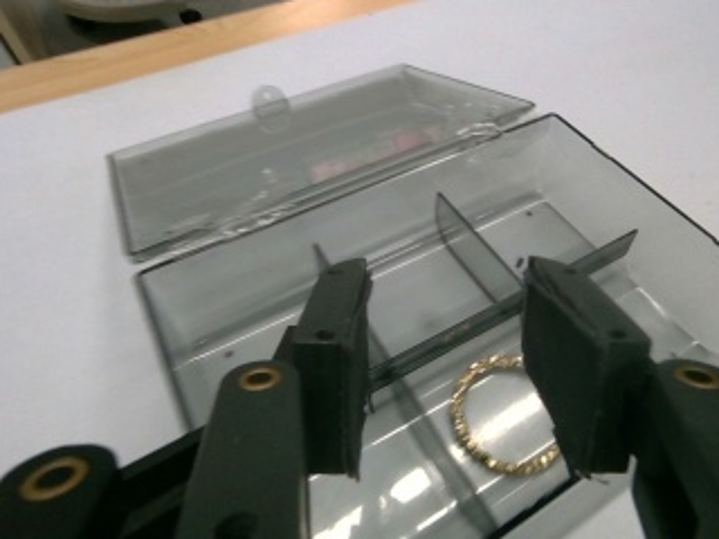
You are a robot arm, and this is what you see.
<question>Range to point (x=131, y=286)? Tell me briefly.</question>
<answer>About 218 mm from the camera.</answer>
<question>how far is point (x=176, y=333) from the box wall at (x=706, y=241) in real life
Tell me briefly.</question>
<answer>I get 196 mm.</answer>
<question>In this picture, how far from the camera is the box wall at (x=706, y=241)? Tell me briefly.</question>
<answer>The camera is 164 mm from the box wall at (x=706, y=241).</answer>
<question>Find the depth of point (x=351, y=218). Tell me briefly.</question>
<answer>Approximately 195 mm.</answer>
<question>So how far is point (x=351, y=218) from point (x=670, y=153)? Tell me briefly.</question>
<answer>I get 193 mm.</answer>
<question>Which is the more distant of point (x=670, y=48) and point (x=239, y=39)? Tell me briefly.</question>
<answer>The more distant is point (x=239, y=39).</answer>
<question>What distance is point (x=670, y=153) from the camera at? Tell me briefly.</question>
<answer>About 258 mm.</answer>
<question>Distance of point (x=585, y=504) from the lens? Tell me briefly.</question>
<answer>154 mm from the camera.</answer>
